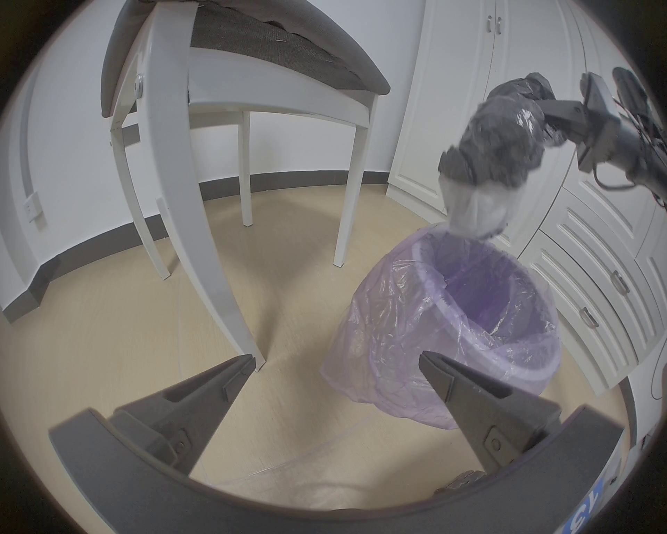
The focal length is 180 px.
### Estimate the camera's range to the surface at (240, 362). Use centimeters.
I'd estimate 7.9cm.

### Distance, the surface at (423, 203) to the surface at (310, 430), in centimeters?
~99.9cm

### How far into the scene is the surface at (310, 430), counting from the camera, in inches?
8.6in, roughly.

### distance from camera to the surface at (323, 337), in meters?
0.348m, roughly.

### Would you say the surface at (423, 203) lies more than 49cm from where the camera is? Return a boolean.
True

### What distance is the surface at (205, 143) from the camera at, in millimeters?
Close to 582mm.

